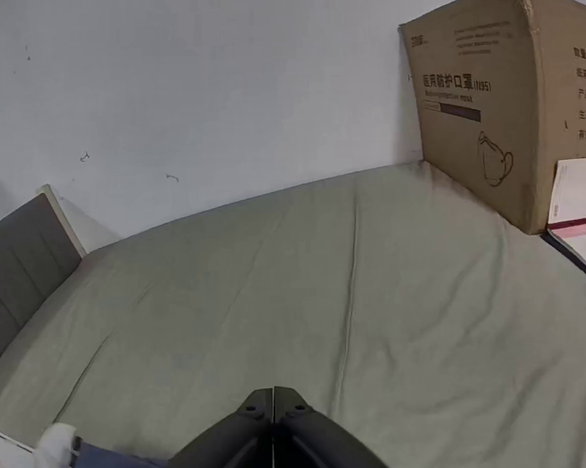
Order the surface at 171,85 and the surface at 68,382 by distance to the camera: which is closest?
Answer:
the surface at 68,382
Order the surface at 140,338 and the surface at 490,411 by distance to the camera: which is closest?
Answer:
the surface at 490,411
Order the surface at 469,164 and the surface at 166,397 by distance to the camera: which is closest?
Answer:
the surface at 166,397
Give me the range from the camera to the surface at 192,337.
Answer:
0.460 meters
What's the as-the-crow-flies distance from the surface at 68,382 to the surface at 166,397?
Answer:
0.269 meters
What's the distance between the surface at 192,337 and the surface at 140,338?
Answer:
0.124 meters
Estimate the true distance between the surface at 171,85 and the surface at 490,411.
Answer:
1.154 meters
